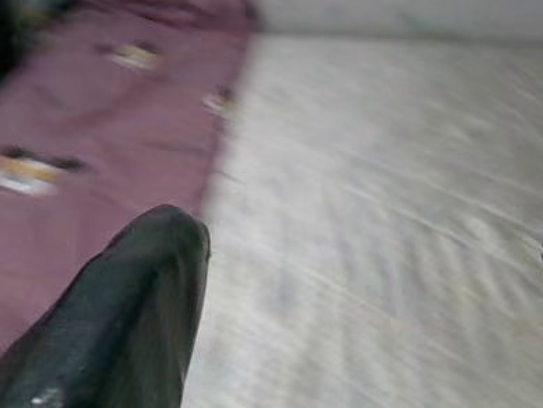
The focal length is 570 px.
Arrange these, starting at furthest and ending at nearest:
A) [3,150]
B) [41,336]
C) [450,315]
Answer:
[3,150] → [450,315] → [41,336]

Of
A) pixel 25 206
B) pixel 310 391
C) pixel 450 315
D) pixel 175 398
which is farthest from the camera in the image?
pixel 25 206

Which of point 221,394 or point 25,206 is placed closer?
point 221,394

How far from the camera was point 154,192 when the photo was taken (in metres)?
0.826

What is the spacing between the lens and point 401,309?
65.1cm

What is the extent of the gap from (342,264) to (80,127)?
0.523 metres

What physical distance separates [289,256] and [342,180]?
0.199m

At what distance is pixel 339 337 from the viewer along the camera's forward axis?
61.6 centimetres

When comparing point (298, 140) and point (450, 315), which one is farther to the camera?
point (298, 140)

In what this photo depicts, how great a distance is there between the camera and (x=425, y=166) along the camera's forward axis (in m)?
0.917

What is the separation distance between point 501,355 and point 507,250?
192mm

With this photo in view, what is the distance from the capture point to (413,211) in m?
0.812

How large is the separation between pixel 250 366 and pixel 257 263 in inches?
6.45

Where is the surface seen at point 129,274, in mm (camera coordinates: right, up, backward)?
(-18, -9, -75)

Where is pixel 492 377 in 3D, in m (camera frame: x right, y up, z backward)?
(0.228, -0.180, -0.564)

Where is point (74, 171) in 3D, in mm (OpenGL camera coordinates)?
(-288, 49, -880)

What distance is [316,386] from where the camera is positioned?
564 millimetres

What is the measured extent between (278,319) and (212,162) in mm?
342

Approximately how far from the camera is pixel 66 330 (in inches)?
2.60

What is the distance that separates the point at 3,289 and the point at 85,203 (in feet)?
0.615

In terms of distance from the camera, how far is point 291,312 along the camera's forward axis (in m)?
0.651

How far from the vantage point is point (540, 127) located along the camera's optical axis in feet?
3.428

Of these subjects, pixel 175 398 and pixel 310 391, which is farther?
pixel 310 391
